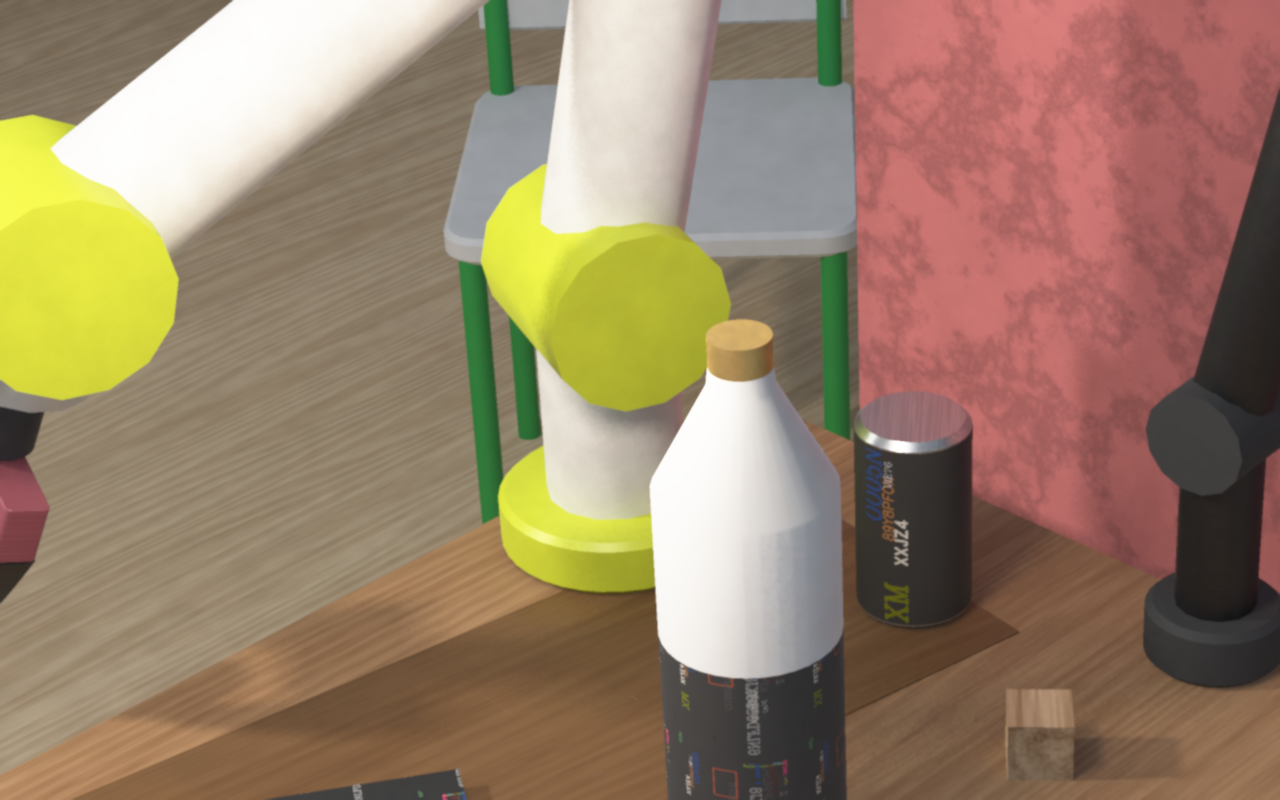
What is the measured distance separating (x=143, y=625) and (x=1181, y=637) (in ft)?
6.15

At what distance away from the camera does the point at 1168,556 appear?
1834mm

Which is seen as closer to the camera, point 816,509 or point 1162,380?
point 816,509

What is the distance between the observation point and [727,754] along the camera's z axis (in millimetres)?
1347

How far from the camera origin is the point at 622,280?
158.6 cm

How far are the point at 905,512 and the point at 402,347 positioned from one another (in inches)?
88.16

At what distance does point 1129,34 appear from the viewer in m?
1.70

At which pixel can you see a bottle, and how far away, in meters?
(749, 589), 1.300 meters

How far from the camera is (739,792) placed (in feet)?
4.45

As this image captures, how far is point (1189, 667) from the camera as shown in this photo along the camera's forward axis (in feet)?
5.11

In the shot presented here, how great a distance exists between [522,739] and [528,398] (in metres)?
1.97

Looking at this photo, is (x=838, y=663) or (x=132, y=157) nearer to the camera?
(x=838, y=663)

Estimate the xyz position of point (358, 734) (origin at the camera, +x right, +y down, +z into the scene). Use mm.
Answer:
(-154, 183, 1565)

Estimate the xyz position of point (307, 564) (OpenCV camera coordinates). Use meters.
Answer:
(-0.384, 0.190, 3.313)

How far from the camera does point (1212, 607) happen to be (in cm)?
155.4

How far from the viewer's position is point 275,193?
4.22 meters

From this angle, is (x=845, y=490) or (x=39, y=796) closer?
(x=39, y=796)

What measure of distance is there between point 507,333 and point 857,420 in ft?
7.28
